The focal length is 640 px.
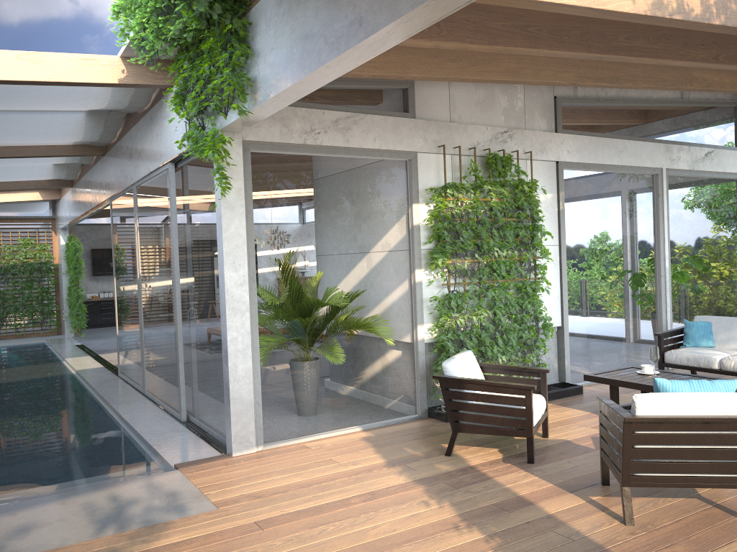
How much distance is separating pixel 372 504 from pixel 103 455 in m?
2.97

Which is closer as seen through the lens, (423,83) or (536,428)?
(536,428)

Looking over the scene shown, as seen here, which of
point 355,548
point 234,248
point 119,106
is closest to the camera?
point 355,548

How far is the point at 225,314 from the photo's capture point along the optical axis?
5312mm

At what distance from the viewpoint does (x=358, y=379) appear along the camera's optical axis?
6.02m

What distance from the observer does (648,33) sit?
19.7ft

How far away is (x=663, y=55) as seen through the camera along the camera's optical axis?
6121mm

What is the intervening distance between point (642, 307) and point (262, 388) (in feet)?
17.1

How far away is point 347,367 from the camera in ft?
19.6

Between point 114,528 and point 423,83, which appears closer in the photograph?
point 114,528

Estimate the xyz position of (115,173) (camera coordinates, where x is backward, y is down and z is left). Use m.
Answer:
(-9.22, -1.48, 3.65)

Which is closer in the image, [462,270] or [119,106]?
[462,270]

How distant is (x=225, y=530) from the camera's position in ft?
12.6

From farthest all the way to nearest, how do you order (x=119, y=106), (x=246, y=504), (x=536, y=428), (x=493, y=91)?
(x=119, y=106)
(x=493, y=91)
(x=536, y=428)
(x=246, y=504)

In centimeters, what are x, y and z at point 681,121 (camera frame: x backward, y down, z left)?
(-866, -210, -425)

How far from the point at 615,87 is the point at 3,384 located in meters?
9.59

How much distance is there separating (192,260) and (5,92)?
251cm

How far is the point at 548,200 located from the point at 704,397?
4.04m

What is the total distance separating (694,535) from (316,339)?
3327 mm

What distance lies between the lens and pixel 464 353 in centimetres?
548

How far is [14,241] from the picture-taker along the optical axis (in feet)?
70.3

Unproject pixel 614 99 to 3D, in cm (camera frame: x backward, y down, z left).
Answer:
(-788, -218, -303)

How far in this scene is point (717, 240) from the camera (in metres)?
9.08
